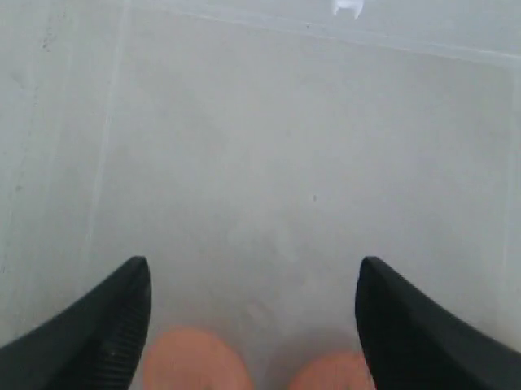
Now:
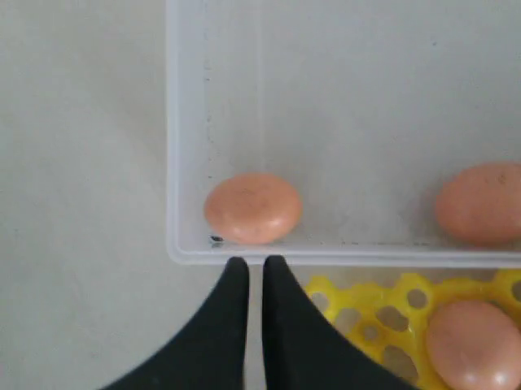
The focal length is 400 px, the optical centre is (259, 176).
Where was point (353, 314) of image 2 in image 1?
out of view
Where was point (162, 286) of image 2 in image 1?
out of view
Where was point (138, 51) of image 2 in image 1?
out of view
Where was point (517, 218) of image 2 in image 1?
out of view
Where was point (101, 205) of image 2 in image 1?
out of view
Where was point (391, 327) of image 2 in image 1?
out of view
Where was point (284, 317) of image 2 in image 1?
on the gripper
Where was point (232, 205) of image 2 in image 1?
out of view
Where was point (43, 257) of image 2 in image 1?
out of view
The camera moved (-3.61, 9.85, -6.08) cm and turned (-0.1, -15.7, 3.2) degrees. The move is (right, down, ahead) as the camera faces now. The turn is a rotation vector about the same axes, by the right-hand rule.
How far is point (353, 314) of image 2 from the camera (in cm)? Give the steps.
In image 1: out of view, so can't triangulate
Estimated depth ≈ 22.8 cm
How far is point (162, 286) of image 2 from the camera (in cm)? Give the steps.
In image 1: out of view, so can't triangulate
Estimated depth ≈ 26.8 cm
